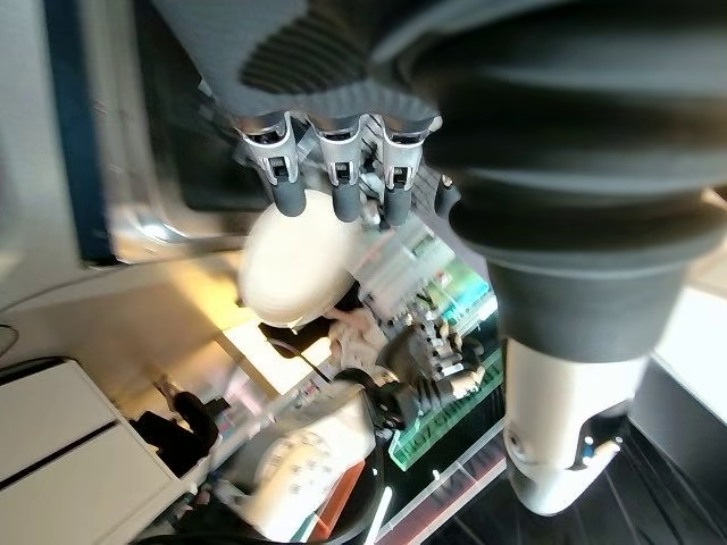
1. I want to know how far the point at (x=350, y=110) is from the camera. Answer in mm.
About 83 mm from the camera.
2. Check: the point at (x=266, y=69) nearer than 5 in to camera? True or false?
true
